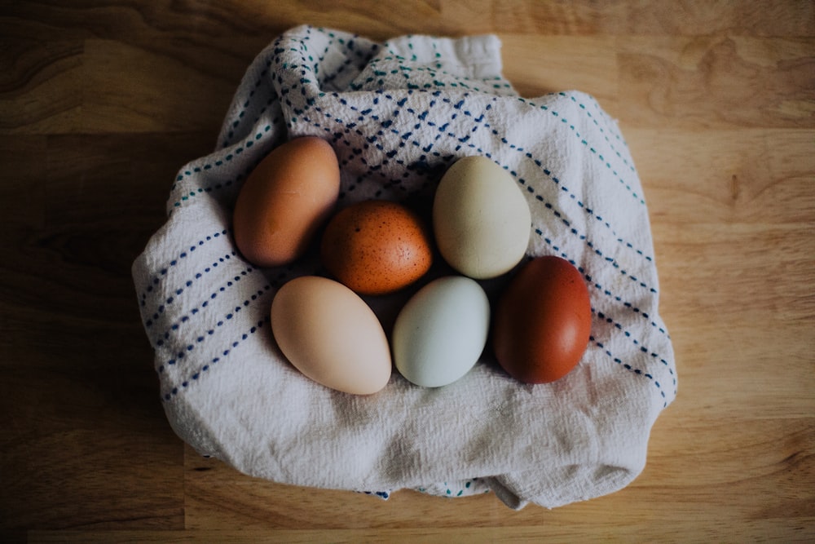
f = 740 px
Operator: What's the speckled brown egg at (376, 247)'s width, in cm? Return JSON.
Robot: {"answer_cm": 4.1}
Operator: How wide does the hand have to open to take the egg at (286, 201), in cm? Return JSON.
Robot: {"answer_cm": 4.0}
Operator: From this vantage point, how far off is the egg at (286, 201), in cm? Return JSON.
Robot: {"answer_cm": 32.8}
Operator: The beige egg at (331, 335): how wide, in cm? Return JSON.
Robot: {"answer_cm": 4.1}
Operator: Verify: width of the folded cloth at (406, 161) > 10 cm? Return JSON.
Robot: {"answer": true}
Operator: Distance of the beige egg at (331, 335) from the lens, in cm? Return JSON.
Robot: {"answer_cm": 31.6}
